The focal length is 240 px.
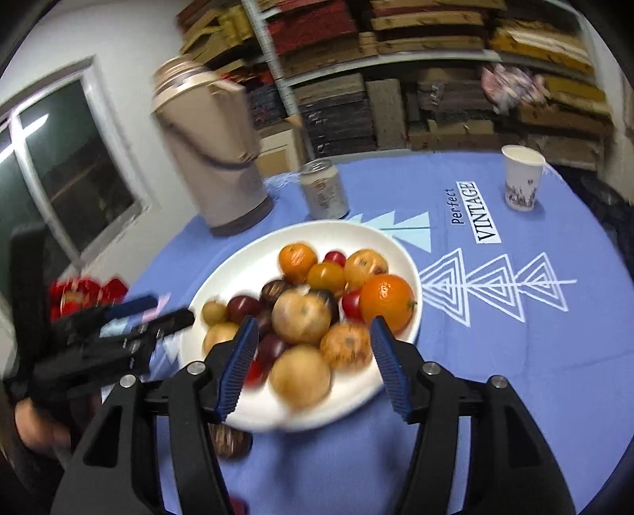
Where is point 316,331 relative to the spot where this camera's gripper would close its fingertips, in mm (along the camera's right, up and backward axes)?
(2, -16, -46)

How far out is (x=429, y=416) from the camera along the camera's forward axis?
53mm

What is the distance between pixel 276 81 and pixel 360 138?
581 mm

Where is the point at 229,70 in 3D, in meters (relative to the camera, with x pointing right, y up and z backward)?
(-0.558, 1.267, -1.179)

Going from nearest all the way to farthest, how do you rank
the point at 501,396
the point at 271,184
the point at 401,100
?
the point at 501,396 → the point at 271,184 → the point at 401,100

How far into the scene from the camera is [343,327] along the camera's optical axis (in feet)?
0.602

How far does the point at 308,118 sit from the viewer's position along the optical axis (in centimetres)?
119.9

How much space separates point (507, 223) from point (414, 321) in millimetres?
227

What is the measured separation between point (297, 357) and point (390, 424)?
0.292ft

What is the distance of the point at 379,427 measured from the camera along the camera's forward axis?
14.6 cm

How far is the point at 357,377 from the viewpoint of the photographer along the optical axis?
171 millimetres

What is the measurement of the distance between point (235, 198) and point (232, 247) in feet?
0.302

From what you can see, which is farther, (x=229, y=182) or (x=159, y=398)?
(x=229, y=182)

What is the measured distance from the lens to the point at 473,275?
0.718 feet

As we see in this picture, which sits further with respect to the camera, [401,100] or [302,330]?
[401,100]

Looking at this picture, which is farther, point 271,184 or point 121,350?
point 271,184

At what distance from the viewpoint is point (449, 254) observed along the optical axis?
25.2 cm

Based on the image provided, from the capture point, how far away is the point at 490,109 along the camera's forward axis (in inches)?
29.99

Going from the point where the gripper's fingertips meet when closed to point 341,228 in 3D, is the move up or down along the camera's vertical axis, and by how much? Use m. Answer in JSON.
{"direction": "up", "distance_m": 0.076}

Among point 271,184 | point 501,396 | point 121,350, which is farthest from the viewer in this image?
point 271,184

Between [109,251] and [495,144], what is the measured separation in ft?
6.742

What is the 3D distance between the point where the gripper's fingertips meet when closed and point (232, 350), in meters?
0.052

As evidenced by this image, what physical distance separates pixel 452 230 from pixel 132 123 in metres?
1.571

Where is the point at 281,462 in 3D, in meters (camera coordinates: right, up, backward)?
(-0.025, -0.159, -0.141)

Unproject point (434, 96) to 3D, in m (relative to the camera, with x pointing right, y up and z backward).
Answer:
(0.587, 0.794, -0.865)

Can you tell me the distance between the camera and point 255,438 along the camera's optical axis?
0.162 meters

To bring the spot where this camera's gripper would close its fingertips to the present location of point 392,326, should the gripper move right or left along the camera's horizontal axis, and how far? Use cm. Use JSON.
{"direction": "right", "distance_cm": 5.8}
